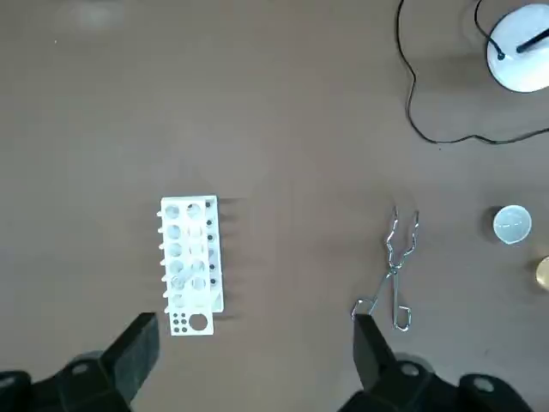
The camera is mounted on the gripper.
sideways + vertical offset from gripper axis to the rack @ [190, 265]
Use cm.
left 13.3; down 8.4

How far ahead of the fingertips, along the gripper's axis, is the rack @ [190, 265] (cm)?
36.4

